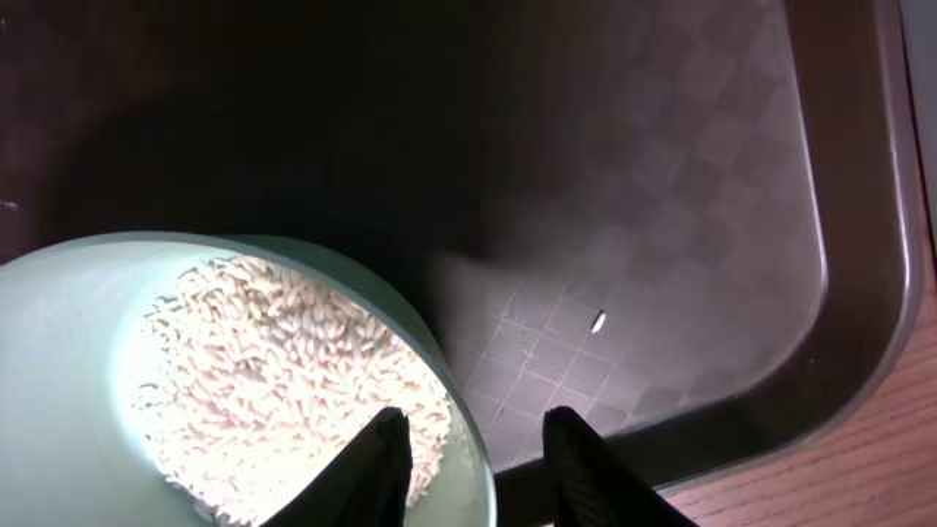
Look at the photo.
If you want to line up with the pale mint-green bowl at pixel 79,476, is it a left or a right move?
Left.

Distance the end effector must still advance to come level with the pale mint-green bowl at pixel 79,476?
0.015 meters.

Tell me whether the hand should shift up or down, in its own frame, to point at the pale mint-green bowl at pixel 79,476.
Down.

